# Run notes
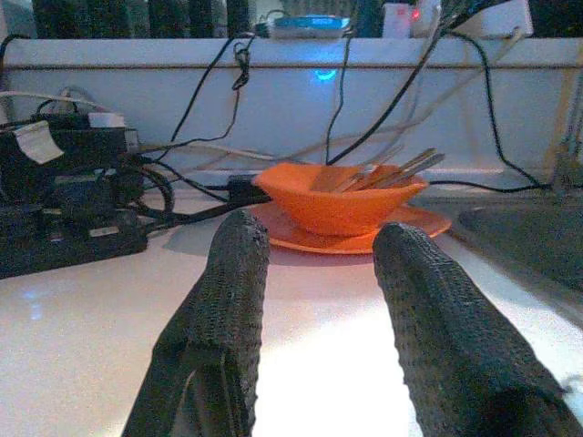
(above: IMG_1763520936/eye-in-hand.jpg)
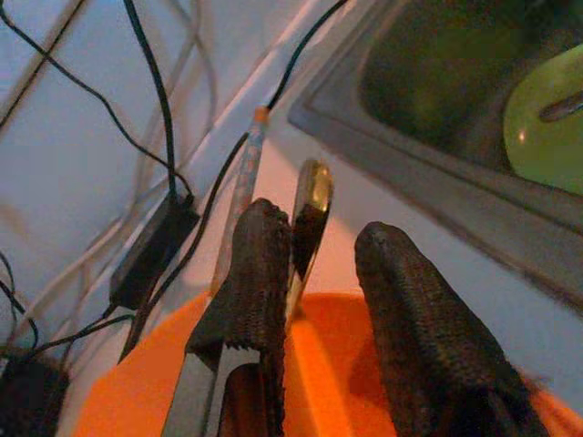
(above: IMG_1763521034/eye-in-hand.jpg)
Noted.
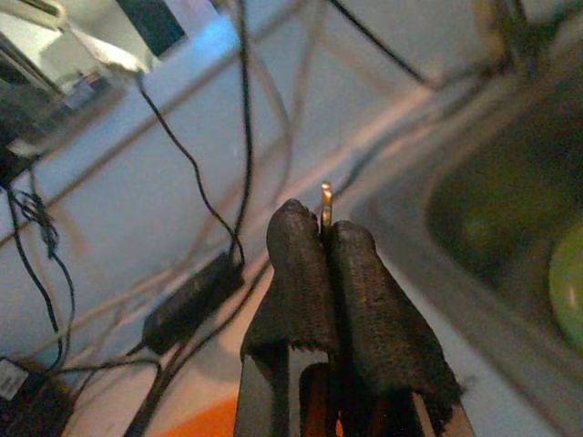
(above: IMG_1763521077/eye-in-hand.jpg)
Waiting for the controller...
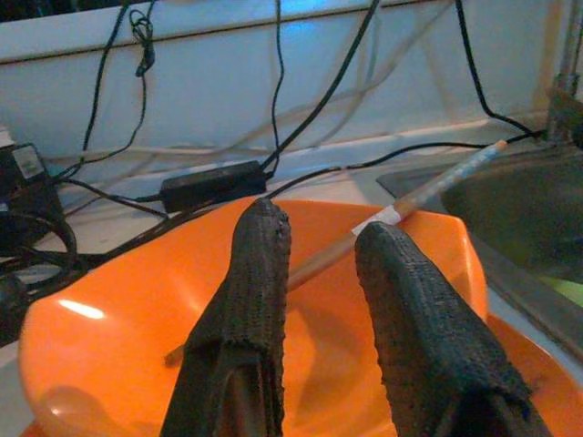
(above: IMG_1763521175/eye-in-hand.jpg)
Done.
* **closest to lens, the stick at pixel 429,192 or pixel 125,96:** the stick at pixel 429,192
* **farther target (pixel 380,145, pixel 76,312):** pixel 380,145
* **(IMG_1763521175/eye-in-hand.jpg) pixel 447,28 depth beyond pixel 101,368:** 0.29 meters
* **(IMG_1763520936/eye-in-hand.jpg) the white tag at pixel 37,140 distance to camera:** 0.46 meters
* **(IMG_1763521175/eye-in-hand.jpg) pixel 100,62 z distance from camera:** 0.44 meters
